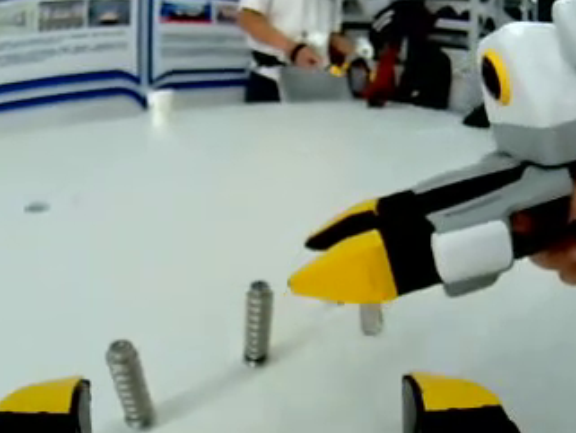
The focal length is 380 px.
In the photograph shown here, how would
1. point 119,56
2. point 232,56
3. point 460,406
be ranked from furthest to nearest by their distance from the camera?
point 232,56 → point 119,56 → point 460,406

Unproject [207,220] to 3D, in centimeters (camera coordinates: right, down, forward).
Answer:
(-9.0, 0.4, 41.7)

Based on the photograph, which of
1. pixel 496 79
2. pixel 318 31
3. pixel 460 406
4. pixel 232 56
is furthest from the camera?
pixel 232 56

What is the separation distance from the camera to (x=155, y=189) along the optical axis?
49.3 centimetres

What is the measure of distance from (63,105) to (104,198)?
5.916 feet

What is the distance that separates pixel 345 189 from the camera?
0.539m

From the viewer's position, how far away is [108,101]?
6.574ft

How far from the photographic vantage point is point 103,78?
192.4 centimetres

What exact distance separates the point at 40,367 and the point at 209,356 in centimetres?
11.3

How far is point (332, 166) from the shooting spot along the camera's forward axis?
647mm

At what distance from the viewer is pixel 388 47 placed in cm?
230.9

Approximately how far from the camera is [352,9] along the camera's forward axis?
2.502 metres

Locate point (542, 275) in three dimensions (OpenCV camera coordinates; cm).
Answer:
(27.6, 6.5, 33.9)

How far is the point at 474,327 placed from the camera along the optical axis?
26.7cm

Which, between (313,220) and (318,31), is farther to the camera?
(318,31)

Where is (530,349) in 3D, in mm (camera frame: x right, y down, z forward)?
(191, 103, 240)

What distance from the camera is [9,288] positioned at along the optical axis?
0.258 meters

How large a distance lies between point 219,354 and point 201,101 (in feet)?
8.048

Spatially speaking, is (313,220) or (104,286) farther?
(313,220)

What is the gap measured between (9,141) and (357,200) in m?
0.820

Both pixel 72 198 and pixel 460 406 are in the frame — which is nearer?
pixel 460 406

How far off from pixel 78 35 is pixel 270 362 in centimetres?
217.1

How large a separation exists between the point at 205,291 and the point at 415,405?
0.226m
